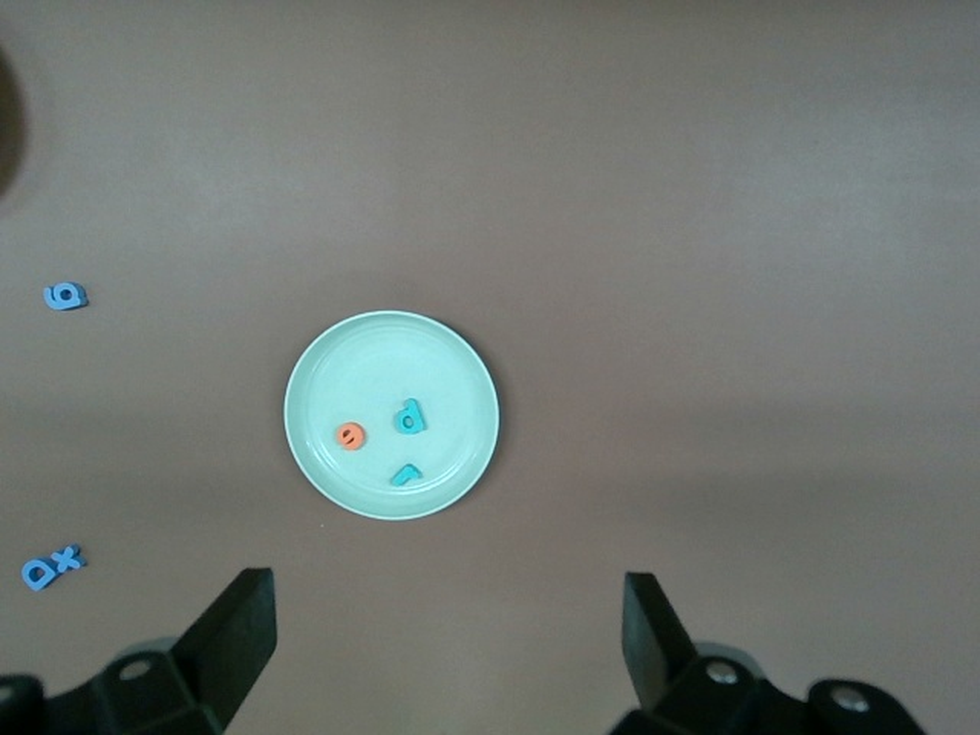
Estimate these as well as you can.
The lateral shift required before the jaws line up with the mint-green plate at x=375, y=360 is 9.6 cm left.
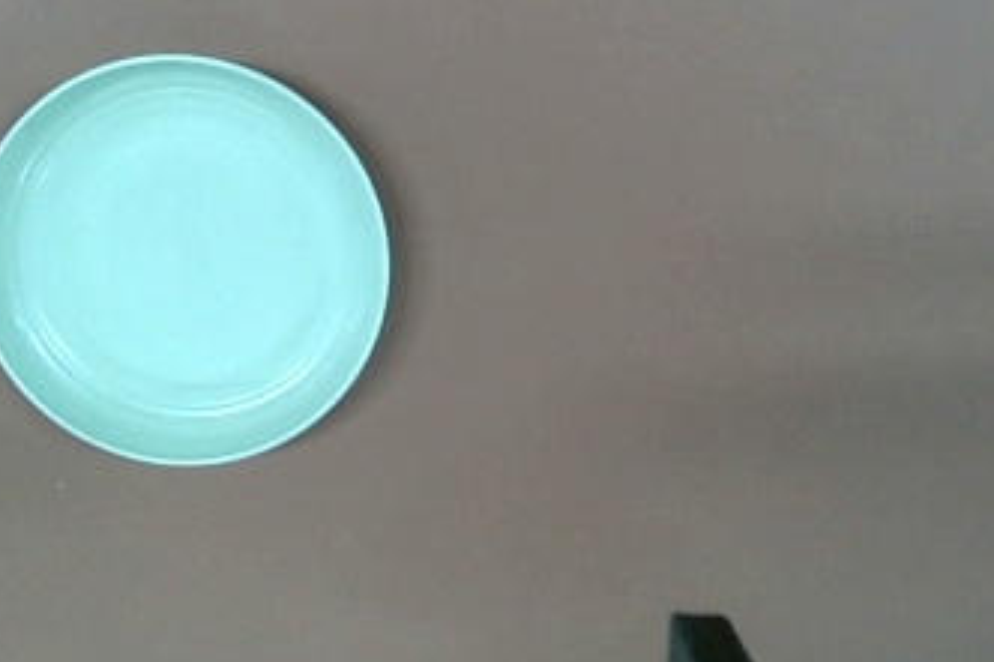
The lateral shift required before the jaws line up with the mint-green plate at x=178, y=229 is 10.0 cm left.
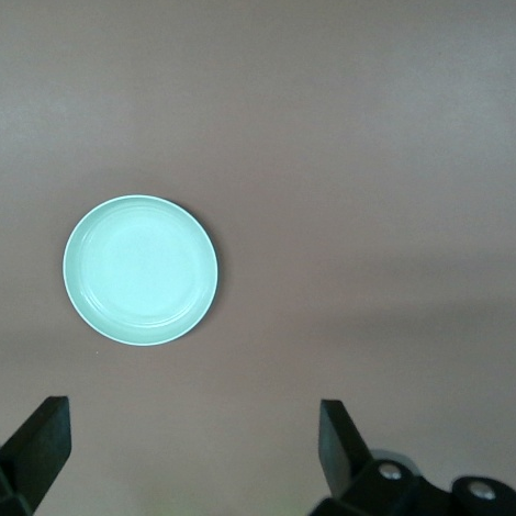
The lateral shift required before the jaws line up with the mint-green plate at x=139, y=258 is 10.0 cm left.
